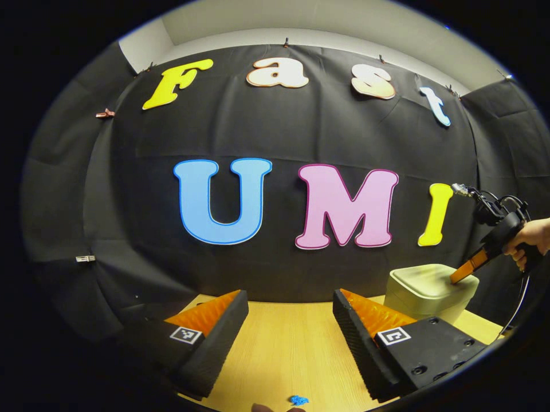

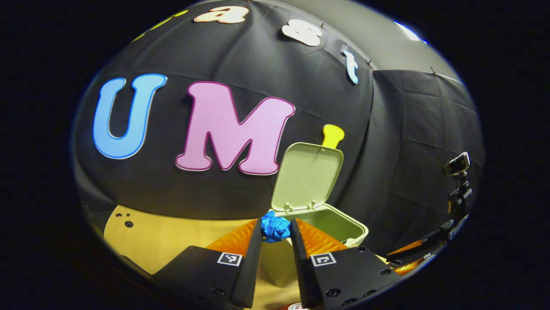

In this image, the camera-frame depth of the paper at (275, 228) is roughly 12.1 cm.
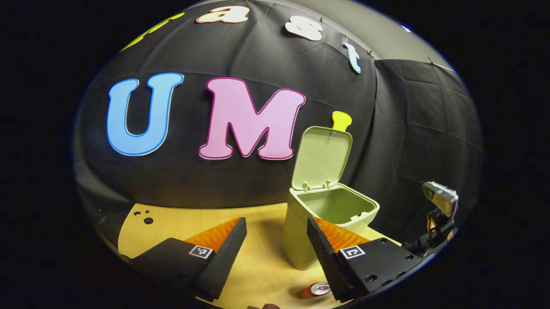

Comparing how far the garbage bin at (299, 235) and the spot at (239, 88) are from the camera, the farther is the spot at (239, 88).
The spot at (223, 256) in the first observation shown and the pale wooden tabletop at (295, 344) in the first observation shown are 41.9 cm apart.
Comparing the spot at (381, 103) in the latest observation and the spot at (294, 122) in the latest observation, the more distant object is the spot at (381, 103) in the latest observation.
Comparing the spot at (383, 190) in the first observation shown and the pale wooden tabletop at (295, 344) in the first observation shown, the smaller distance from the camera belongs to the pale wooden tabletop at (295, 344) in the first observation shown.
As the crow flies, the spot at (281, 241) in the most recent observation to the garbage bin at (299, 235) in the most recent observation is 17.9 cm.
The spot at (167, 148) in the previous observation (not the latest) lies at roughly 32.2 cm from the camera.
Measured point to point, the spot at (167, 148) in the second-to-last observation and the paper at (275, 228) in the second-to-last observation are 39.7 cm apart.
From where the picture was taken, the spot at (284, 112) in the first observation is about 55.6 cm away.
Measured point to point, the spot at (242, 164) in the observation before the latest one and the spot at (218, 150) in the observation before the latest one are 9.8 cm apart.
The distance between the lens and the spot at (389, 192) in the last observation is 64.0 cm.
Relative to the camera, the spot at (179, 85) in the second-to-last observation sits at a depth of 26.8 cm.
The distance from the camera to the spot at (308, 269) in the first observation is 60.5 cm.
